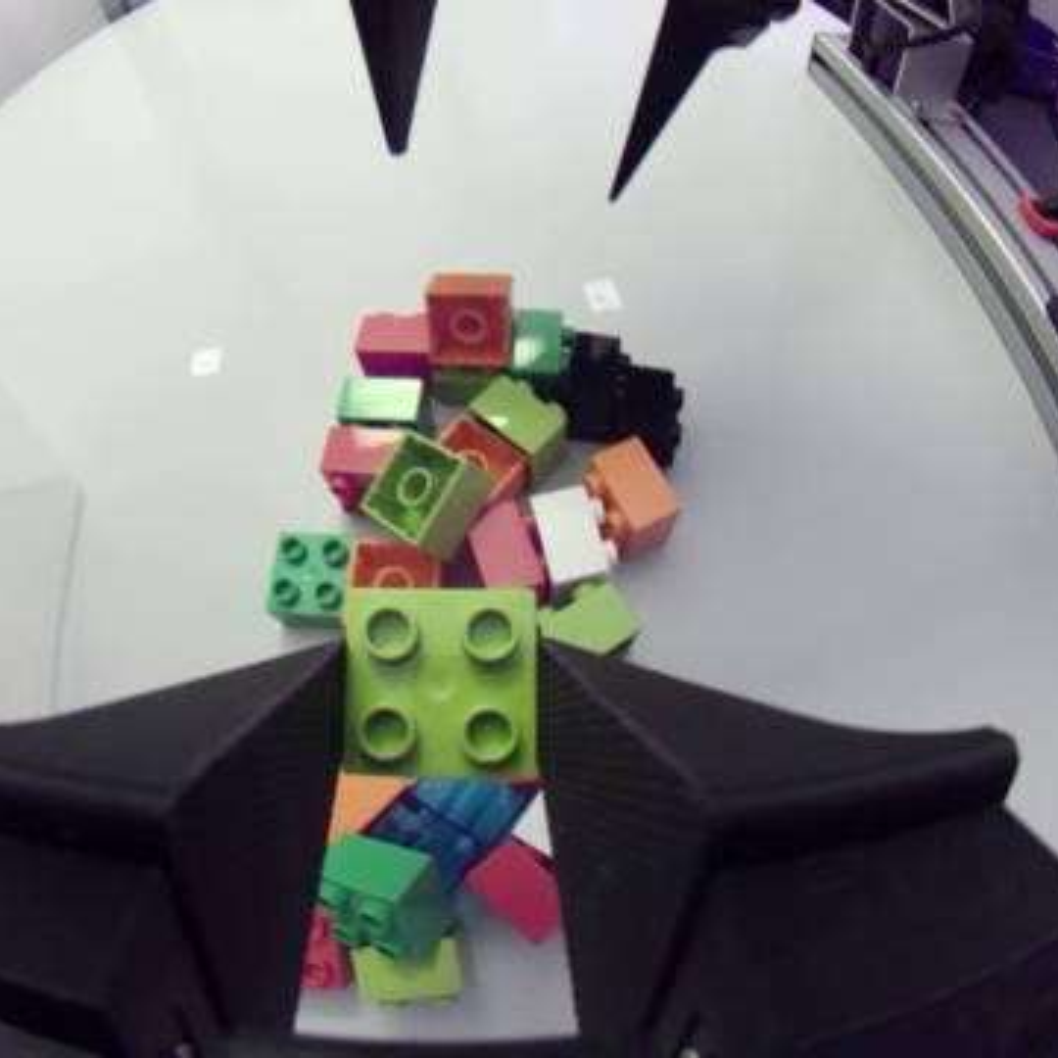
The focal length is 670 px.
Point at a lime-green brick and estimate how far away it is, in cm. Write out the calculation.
Position in the image: (527, 421)
Edge pixels: (493, 382), (561, 463)
Apparent size = sqrt((561 - 493)**2 + (463 - 382)**2) = 106 px
Physical size ~ 3.9 cm
Distance from the camera = focal length * physical size / apparent size = 670 * 3.9 / 106 = 24.7 cm
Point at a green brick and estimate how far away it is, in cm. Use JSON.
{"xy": [442, 642], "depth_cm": 10.6}
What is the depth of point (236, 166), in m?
0.40
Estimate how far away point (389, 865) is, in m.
0.16
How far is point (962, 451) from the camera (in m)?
0.23
